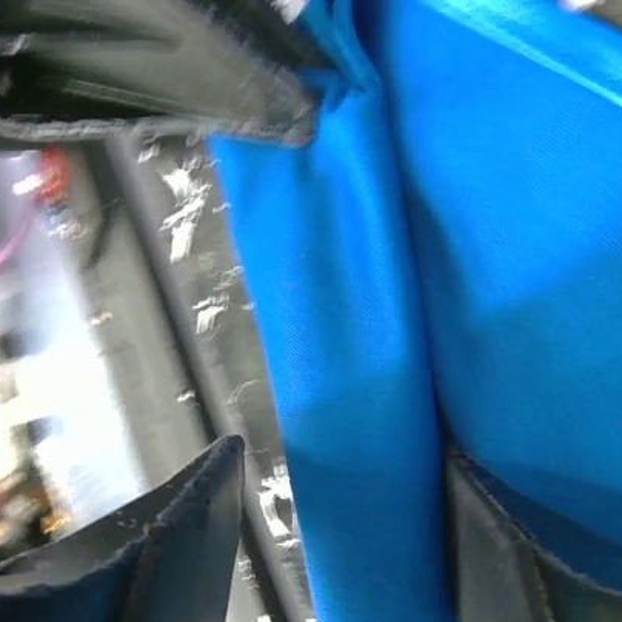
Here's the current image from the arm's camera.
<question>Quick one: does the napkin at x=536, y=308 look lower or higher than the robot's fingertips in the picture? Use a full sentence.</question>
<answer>In the picture, the napkin at x=536, y=308 appears higher than the robot's fingertips.</answer>
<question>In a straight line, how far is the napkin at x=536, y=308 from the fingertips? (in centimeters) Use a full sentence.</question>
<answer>Measured from the fingertips, the napkin at x=536, y=308 is 6.0 centimeters away.</answer>
